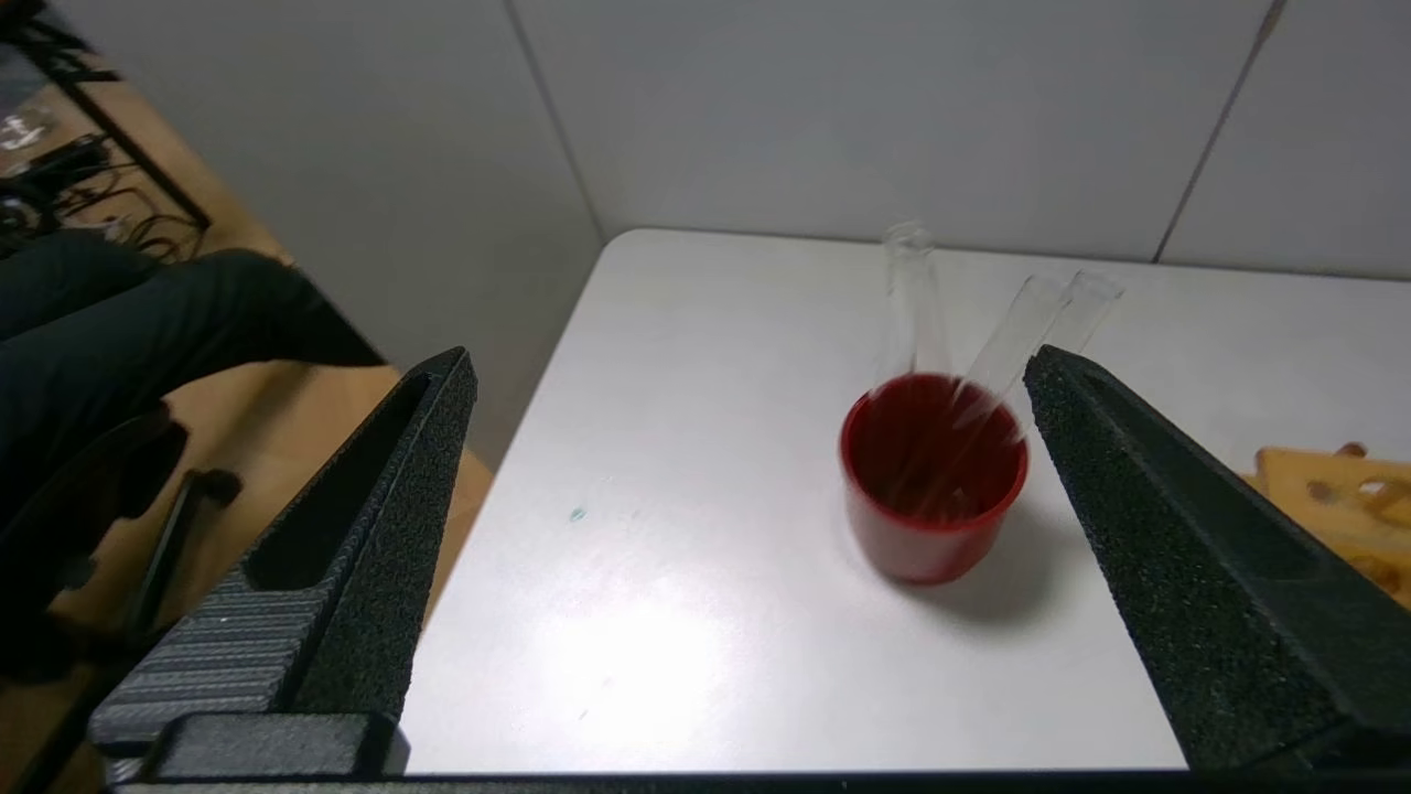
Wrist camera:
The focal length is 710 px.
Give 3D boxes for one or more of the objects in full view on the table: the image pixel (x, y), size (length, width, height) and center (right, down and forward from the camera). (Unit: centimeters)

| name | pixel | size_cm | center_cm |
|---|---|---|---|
| red plastic cup | [927, 497] | [8.2, 8.0, 9.1] | [11.0, 4.8, 36.0] |

